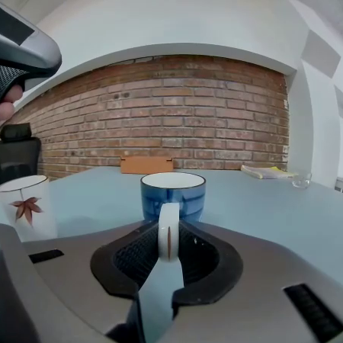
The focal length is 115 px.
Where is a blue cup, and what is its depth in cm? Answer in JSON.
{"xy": [172, 191], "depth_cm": 11.1}
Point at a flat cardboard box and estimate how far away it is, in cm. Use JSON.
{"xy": [146, 165], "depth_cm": 49.9}
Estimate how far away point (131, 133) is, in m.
0.64
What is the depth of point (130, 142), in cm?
65.1
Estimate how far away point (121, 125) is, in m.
0.64
